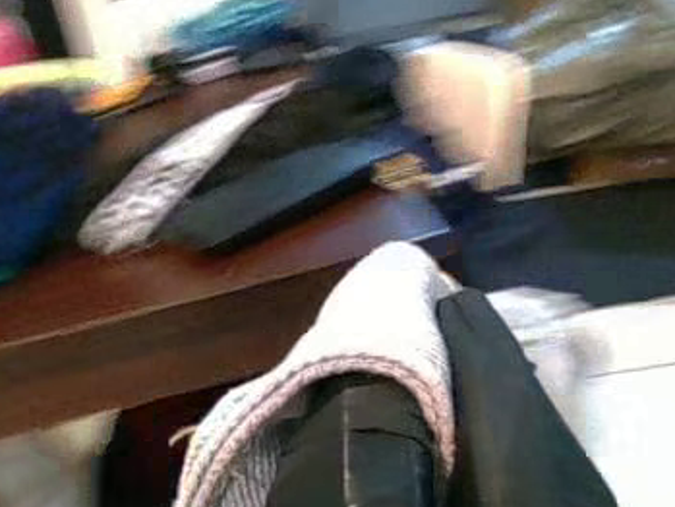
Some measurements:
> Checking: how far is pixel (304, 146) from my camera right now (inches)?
23.8 in.
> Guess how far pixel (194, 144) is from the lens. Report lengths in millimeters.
Close to 582 mm.
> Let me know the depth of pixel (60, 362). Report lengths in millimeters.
459 mm or so.
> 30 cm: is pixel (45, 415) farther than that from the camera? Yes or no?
Yes.
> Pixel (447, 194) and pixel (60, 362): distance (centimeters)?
Straight line: 28.4 cm.
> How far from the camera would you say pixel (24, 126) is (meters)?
I'd say 0.501 m.
